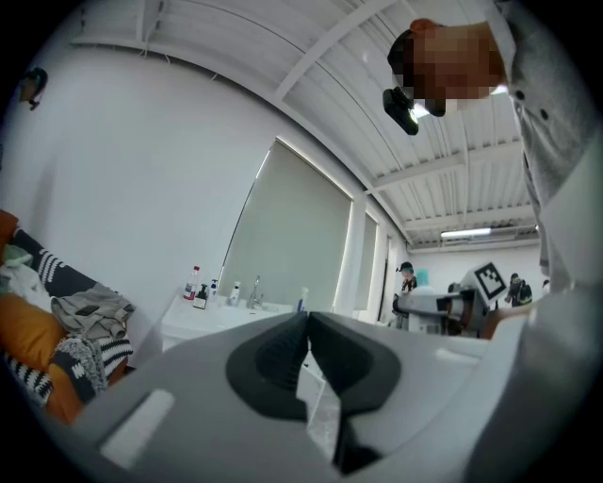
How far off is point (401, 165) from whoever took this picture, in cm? Approximately 174.9 cm
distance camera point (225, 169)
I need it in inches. Approximately 37.9 in
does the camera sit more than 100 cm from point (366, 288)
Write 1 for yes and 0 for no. 1
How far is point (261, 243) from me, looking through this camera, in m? Approximately 1.273 m
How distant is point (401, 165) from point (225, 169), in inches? Approximately 90.9 in
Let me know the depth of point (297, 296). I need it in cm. Approximately 147.4 cm
